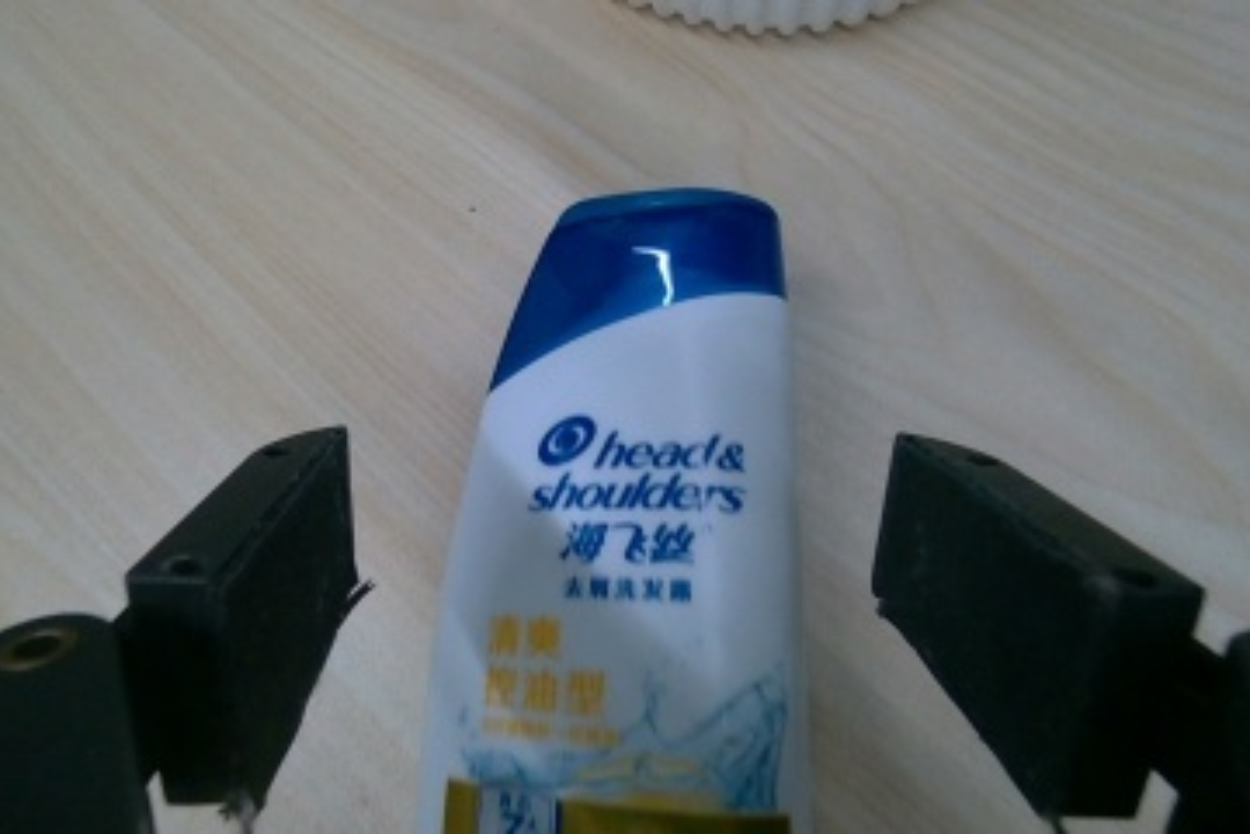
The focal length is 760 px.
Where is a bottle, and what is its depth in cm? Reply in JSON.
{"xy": [616, 682], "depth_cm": 10.7}
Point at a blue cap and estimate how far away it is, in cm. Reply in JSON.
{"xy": [647, 251], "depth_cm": 12.9}
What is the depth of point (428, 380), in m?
0.164
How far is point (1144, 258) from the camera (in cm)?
14.8
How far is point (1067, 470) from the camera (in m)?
0.139
